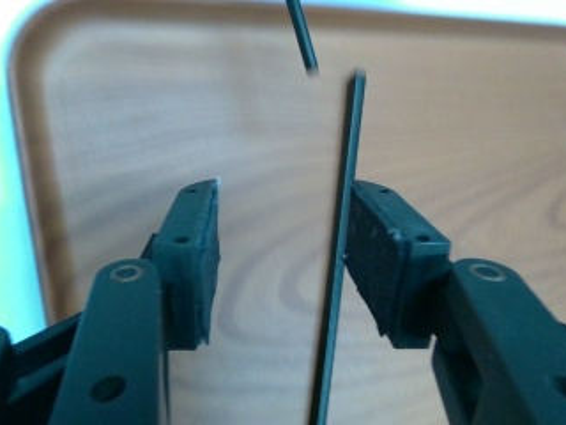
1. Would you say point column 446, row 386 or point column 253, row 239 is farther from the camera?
point column 253, row 239
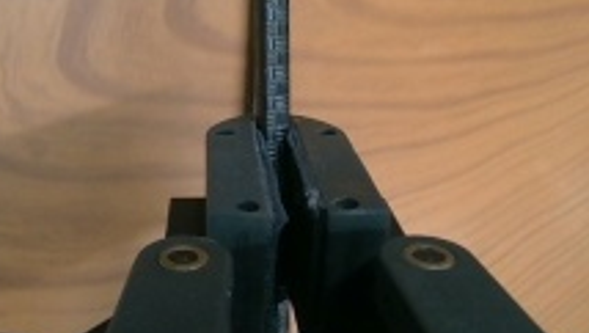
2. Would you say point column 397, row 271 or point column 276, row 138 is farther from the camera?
point column 276, row 138
